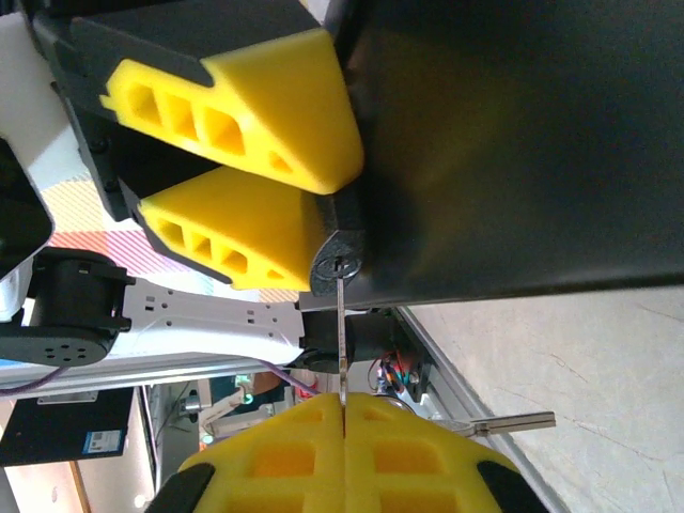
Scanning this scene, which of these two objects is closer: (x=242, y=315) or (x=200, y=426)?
(x=242, y=315)

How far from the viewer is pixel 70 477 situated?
11.059 ft

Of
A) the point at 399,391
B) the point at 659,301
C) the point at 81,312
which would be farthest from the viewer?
the point at 399,391

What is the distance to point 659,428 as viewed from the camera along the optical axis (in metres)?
0.215

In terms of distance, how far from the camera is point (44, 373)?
0.595 m

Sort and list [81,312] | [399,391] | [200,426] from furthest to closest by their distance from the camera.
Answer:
1. [200,426]
2. [399,391]
3. [81,312]

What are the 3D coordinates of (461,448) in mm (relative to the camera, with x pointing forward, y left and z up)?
(67, -20, -30)

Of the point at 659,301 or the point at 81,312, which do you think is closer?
the point at 659,301

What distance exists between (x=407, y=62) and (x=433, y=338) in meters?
0.410

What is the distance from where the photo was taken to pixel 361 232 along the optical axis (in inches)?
4.02

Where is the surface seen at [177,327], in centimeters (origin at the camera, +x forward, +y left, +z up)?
(40.5, 15.4, -6.7)

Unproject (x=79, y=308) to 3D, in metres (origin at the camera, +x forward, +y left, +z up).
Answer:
(0.358, 0.221, -0.043)

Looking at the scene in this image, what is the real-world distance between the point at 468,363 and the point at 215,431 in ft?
4.049

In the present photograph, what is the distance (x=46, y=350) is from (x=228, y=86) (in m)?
0.359

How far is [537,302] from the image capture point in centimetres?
30.0

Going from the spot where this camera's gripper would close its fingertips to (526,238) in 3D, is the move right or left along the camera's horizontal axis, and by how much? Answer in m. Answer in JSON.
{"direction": "right", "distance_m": 0.023}

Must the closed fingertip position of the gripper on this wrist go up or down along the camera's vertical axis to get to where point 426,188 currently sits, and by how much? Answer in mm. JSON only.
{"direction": "up", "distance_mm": 48}

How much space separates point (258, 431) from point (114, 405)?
3.317ft

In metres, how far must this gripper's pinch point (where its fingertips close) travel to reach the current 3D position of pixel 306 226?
0.058

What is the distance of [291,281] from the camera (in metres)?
0.122

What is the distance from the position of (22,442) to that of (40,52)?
3.189ft

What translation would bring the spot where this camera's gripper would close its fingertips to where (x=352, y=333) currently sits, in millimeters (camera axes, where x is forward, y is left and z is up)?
(430, -17, -59)

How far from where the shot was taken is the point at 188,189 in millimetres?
137

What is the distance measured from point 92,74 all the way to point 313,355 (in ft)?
1.405

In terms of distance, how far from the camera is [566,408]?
27.6cm

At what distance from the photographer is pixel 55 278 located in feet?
1.196
